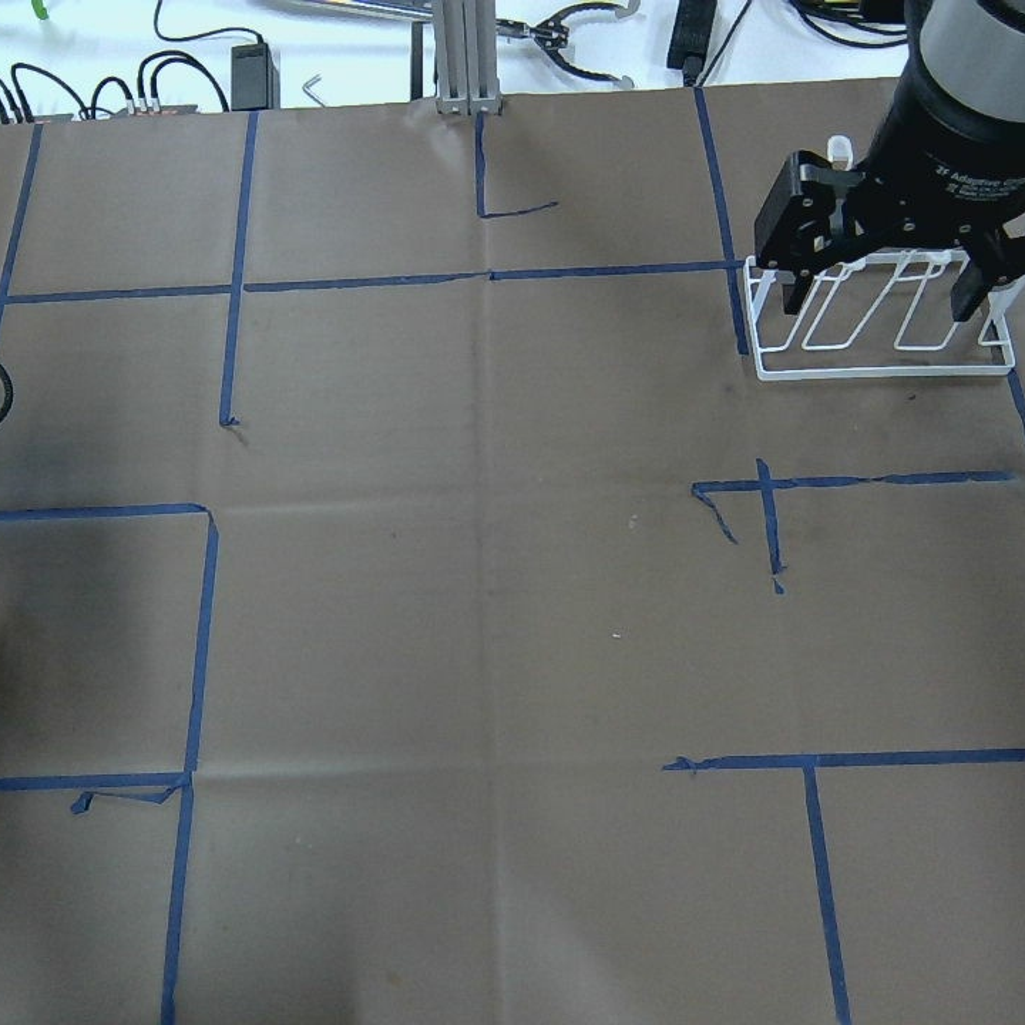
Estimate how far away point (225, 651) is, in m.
0.839
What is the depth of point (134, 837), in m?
0.778
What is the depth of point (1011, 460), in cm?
87.2
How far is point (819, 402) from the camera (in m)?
0.905
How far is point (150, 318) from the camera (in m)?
0.988
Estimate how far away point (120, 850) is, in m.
0.774
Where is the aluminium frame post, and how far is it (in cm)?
(466, 80), 102.9 cm
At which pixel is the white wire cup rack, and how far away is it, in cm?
(881, 316), 93.5 cm
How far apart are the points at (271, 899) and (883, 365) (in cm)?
69.8
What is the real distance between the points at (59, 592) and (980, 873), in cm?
77.4
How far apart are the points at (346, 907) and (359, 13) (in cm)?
104.0
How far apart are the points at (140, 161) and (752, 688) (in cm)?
83.3
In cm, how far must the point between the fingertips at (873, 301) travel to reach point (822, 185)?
11.2
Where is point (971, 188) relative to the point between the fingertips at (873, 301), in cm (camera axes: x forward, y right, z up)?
-14.0, -1.6, 1.8
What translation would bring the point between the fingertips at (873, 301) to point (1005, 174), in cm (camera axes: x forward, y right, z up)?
-14.9, -0.7, 2.1
